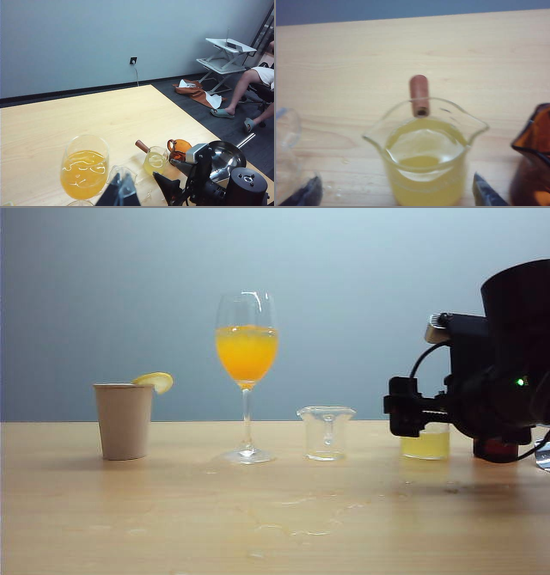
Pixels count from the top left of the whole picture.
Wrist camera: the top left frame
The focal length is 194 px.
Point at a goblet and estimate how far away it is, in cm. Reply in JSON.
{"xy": [84, 171], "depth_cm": 29.0}
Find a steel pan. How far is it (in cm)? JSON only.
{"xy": [225, 156], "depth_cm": 61.5}
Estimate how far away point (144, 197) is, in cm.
47.2
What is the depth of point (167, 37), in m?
2.538
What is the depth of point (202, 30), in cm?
284.2
